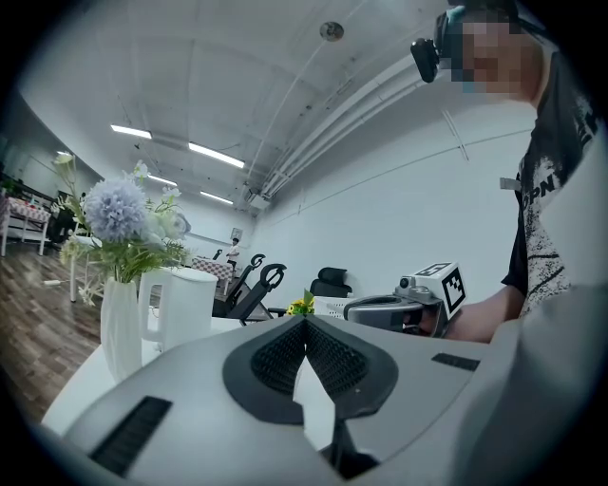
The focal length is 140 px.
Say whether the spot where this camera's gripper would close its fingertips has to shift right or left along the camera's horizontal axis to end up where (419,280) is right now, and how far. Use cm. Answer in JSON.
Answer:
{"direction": "right", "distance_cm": 17.9}

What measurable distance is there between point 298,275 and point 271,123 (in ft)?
7.91

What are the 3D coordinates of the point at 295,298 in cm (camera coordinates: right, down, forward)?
(-11.9, 82.7, 208.7)

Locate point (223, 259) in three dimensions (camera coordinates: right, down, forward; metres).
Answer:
(-3.415, 0.671, 5.655)

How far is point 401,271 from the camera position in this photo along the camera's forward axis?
96.7 cm

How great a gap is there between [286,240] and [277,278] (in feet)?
2.62

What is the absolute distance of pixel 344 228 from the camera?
1.62m

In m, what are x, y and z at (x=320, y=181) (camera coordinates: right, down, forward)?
(0.293, -1.086, 2.374)

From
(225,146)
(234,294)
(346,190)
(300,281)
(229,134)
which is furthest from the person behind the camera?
(225,146)

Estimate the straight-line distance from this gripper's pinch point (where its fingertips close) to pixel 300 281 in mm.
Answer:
2065

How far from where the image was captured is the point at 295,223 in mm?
2743

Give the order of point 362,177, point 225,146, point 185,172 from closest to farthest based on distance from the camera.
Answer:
1. point 362,177
2. point 225,146
3. point 185,172

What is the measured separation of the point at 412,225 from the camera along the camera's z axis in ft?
3.18

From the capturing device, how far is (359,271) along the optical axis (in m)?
1.30

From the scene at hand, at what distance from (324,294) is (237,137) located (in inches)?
148.16

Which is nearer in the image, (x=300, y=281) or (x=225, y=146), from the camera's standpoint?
(x=300, y=281)

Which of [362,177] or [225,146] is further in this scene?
[225,146]

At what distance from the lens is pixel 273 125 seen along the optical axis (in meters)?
2.40

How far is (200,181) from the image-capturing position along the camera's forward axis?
4.56 meters

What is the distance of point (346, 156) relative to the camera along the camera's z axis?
191.7 cm

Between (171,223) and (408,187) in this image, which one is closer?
(171,223)

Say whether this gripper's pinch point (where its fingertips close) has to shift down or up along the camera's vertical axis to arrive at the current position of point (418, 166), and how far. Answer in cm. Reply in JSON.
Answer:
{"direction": "up", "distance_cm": 73.8}

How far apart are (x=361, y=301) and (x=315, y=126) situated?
9.847 ft

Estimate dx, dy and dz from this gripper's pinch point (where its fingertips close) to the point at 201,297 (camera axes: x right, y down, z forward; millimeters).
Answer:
(-249, 74, 177)

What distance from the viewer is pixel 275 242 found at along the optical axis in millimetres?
3457

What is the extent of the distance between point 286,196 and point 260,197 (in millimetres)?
943

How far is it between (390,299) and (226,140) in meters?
4.22
